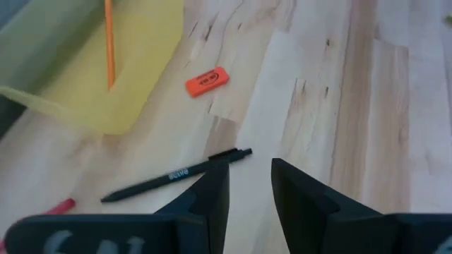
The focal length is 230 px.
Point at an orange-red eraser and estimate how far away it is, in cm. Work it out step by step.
Pixel: (207, 80)
Edge pixels: (187, 91), (227, 73)
Span in the image = sqrt((227 - 187)^2 + (91 - 73)^2) = 44 px
Actual span ≈ 5.0 cm
Depth = focal length * actual span / span in the image = 230 * 5.0 / 44 = 26.1 cm
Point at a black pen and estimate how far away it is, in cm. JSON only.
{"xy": [176, 173], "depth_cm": 21.2}
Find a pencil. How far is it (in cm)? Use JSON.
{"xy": [109, 42], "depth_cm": 26.2}
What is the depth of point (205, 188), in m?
0.074
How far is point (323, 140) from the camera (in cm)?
23.6
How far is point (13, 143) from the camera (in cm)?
22.8
